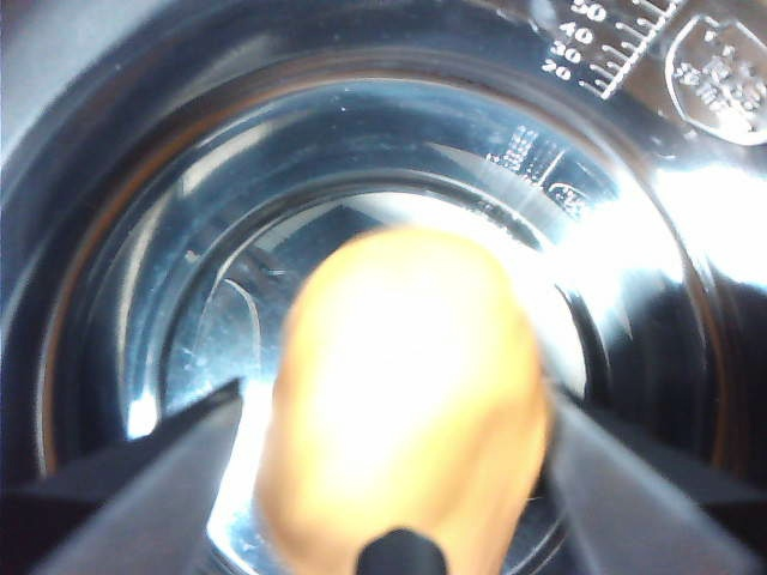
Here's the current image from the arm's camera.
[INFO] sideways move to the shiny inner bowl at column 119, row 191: 7 centimeters left.
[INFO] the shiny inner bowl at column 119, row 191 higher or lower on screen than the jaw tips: Higher.
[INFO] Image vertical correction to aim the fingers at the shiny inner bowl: Up.
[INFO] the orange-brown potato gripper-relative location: 0 centimeters right; 2 centimeters up; 3 centimeters back.
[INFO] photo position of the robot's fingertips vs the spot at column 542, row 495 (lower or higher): Higher.
